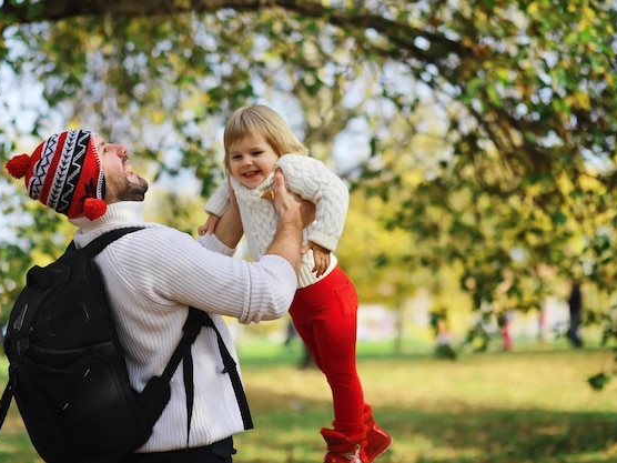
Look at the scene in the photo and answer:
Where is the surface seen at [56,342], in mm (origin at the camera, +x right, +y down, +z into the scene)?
(-683, 300, 2628)

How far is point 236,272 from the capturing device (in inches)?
106

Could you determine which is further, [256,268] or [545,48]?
[545,48]

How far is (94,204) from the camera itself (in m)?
2.74

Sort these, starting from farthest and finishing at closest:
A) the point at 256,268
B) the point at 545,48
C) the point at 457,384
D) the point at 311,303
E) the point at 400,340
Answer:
the point at 400,340, the point at 457,384, the point at 545,48, the point at 311,303, the point at 256,268

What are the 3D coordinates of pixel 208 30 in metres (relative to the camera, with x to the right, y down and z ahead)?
(-0.97, -1.94, 9.41)

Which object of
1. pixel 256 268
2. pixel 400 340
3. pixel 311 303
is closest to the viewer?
pixel 256 268

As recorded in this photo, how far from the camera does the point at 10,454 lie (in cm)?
1090

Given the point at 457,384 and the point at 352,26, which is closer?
the point at 352,26

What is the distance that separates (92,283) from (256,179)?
856 mm

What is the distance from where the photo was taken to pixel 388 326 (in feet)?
183

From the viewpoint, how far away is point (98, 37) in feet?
30.8

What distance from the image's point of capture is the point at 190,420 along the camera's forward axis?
2.74 m

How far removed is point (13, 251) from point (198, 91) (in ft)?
10.0

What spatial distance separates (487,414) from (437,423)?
38.4 inches

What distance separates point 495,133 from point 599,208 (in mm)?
988

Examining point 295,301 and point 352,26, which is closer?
point 295,301

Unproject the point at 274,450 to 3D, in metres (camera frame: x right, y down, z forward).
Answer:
(-0.38, 2.48, 11.07)

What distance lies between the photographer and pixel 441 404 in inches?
612

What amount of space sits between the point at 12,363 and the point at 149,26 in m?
6.99

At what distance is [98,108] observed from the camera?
9701mm

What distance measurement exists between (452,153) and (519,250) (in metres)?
1.00

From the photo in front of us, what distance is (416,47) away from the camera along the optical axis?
747cm
